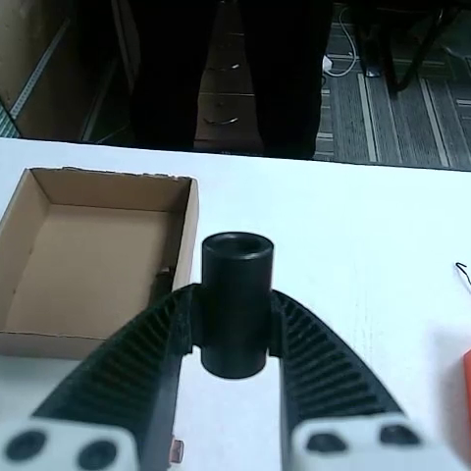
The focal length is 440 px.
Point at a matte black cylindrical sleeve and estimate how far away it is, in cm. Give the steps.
Position in the image: (238, 290)
Opposite edges: (236, 378), (238, 233)
Span in pixels = √((238 - 236)² + (378 - 233)²) = 145 px
True span ≈ 4.7 cm
Distance = focal length × true span / span in pixels = 440 × 4.7 / 145 = 14.3 cm
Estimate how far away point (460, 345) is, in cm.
35.5
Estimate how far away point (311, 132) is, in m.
1.019
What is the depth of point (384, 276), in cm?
38.9
